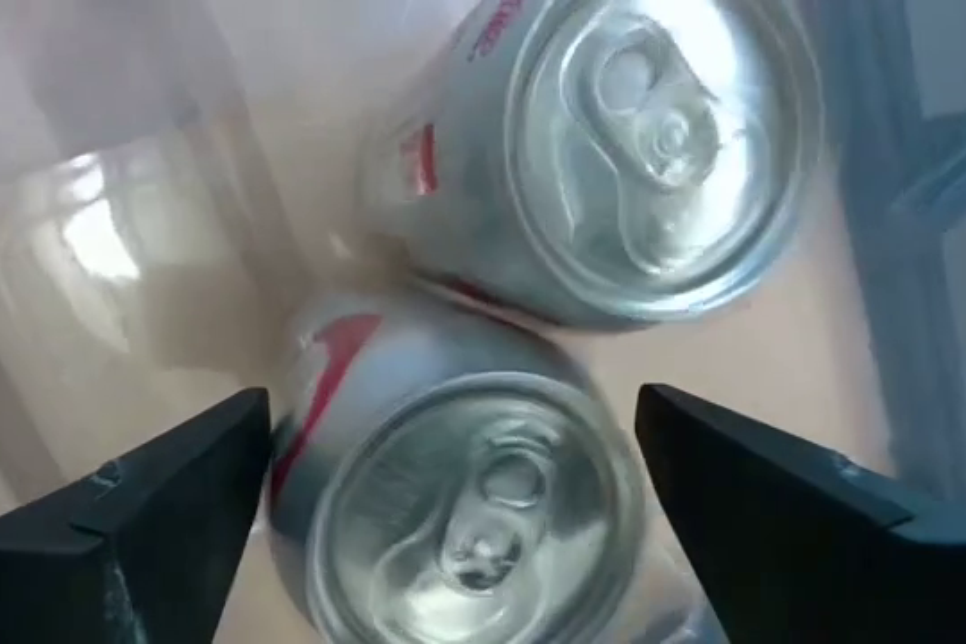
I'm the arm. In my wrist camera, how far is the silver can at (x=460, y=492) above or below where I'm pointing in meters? 0.003 metres down
